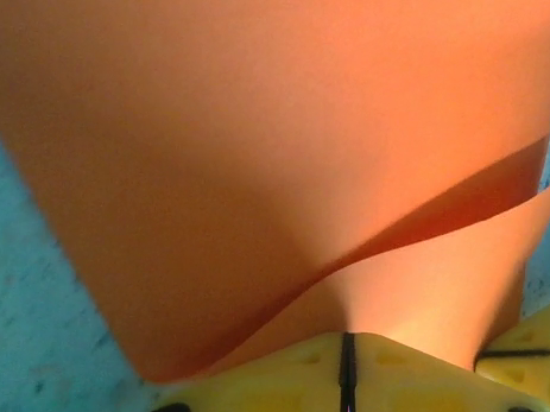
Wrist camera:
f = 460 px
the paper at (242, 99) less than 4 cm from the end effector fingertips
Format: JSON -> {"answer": false}
